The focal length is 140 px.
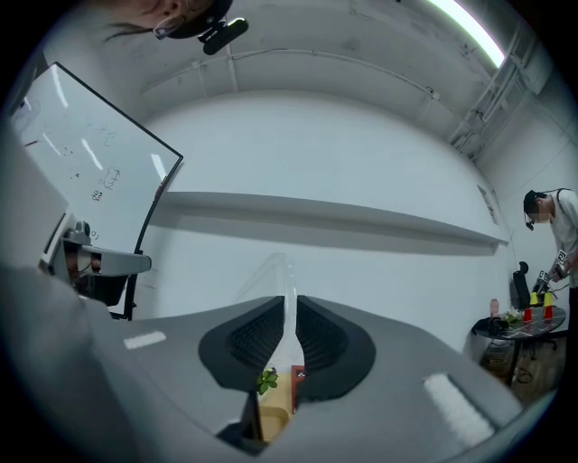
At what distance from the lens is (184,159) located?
0.661m

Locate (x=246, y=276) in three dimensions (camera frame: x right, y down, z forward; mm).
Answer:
(-204, 215, 580)

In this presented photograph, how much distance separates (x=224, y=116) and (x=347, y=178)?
114.0 centimetres

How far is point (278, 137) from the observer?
73.7cm

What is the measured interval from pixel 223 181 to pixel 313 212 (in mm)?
462

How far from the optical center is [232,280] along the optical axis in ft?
1.862

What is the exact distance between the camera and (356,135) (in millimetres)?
804

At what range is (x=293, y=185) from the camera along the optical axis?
58.6 cm

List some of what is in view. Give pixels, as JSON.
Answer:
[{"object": "thin clear lid", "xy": [276, 270]}]

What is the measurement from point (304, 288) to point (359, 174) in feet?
2.025

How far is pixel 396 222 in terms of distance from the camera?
654mm

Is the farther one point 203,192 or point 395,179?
point 395,179

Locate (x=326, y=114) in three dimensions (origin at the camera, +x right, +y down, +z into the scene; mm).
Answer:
(292, -952, 920)

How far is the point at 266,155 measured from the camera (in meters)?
0.663

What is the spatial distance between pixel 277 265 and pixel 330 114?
48.91 inches

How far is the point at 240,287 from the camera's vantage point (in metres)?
0.559

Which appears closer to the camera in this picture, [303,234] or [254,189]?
[254,189]
